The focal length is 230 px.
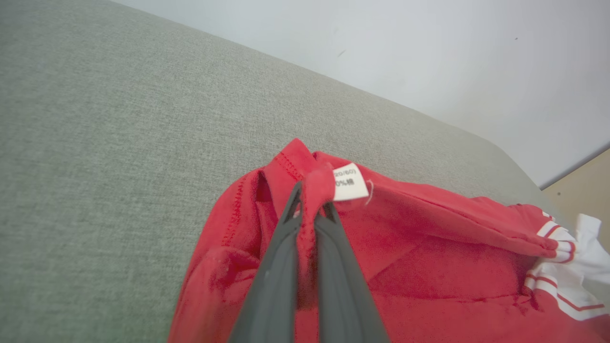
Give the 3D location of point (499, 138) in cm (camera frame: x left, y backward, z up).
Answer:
(-66.2, -76.2, 14.7)

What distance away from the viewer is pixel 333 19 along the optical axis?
1.472 feet

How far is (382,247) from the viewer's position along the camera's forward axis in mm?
163

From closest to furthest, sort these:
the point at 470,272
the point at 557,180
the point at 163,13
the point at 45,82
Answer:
the point at 45,82, the point at 470,272, the point at 163,13, the point at 557,180

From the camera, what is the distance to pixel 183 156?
5.80 inches

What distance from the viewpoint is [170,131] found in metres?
0.154

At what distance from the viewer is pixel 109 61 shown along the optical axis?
171 millimetres

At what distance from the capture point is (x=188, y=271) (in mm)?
110

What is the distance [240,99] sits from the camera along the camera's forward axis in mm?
208

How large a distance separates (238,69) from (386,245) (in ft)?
0.727

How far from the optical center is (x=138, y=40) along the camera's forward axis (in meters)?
0.206

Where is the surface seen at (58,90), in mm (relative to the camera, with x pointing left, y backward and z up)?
(154, -137, 57)

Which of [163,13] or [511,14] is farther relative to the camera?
[511,14]

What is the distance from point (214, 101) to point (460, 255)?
0.249 meters

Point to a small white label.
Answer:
[350, 182]

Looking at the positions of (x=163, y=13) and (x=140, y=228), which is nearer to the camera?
(x=140, y=228)

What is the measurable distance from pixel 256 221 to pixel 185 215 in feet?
0.130

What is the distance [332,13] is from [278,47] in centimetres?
12.3
